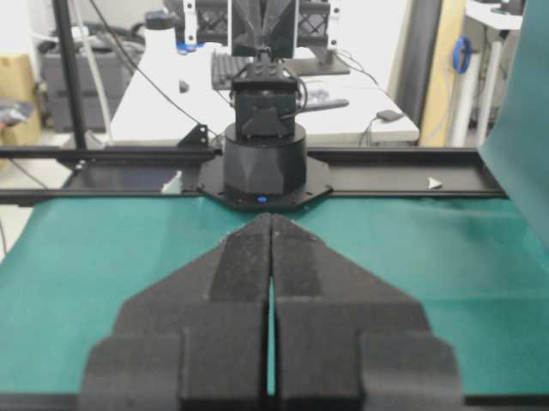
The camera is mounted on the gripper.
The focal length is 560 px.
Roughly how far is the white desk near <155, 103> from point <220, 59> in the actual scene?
~14.1 inches.
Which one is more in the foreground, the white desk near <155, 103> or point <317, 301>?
Point <317, 301>.
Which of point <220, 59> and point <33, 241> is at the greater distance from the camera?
Point <220, 59>.
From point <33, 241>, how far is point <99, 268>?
~4.6 inches.
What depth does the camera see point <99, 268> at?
~26.0 inches.
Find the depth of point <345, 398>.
~3.1 inches.
